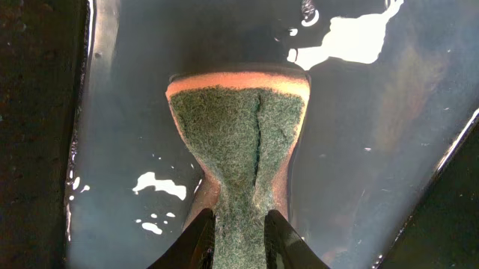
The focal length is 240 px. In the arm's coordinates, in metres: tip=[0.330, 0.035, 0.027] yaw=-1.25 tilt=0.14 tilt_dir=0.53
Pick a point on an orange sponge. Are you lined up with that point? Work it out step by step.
Orange sponge: at (239, 128)
Spot straight below the gripper: (237, 220)
Error right in the picture ≈ 0.000 m
Error up in the picture ≈ 0.038 m
Picture right, in the arm's axes = (cos(yaw), sin(yaw)) = (cos(-1.25), sin(-1.25)) = (0.315, -0.949)
Picture up, in the arm's axes = (-sin(yaw), cos(yaw)) = (0.949, 0.315)
Move = error right * picture right + error up * picture up = 0.000 * (0.315, -0.949) + 0.038 * (0.949, 0.315) = (0.036, 0.012) m
Goal = tip + move = (0.330, 0.035) + (0.036, 0.012) = (0.366, 0.047) m
Distance to move = sqrt(0.036^2 + 0.012^2) = 0.038 m
Lined up (within 0.02 m)? 0.038 >= 0.02, so no
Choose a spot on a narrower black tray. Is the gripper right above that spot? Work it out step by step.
Narrower black tray: at (374, 134)
Spot straight below the gripper: (237, 220)
Error right in the picture ≈ 0.061 m
Error up in the picture ≈ 0.028 m
Picture right, in the arm's axes = (cos(yaw), sin(yaw)) = (cos(-1.25), sin(-1.25)) = (0.315, -0.949)
Picture up, in the arm's axes = (-sin(yaw), cos(yaw)) = (0.949, 0.315)
Move = error right * picture right + error up * picture up = 0.061 * (0.315, -0.949) + 0.028 * (0.949, 0.315) = (0.046, -0.049) m
Goal = tip + move = (0.330, 0.035) + (0.046, -0.049) = (0.376, -0.014) m
Distance to move = sqrt(0.046^2 + (-0.049)^2) = 0.067 m
Lined up (within 0.02 m)? 0.067 >= 0.02, so no
